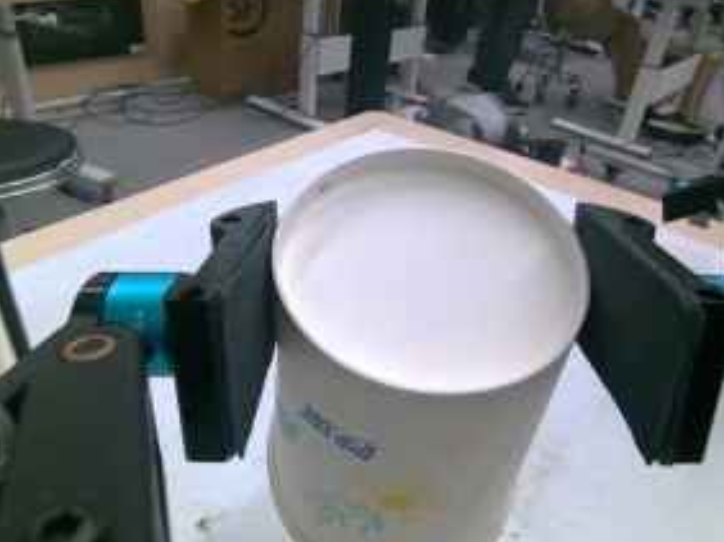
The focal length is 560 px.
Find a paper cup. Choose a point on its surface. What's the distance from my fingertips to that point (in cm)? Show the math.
Where the fingertips would meet: pixel (422, 275), depth ≈ 11.4 cm
Paper cup: pixel (430, 265), depth ≈ 9.6 cm
Ahead = object depth − fingertip depth = 9.6 − 11.4 = -1.8 cm
Right of the fingertips ≈ 0.0 cm
Down from the fingertips ≈ -0.3 cm
Straight-line distance = √(ahead² + right² + down²) = √((-1.8)² + 0.0² + (-0.3)²) = 1.8 cm
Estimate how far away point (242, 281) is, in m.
0.082
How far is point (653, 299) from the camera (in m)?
0.080
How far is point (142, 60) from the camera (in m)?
2.644
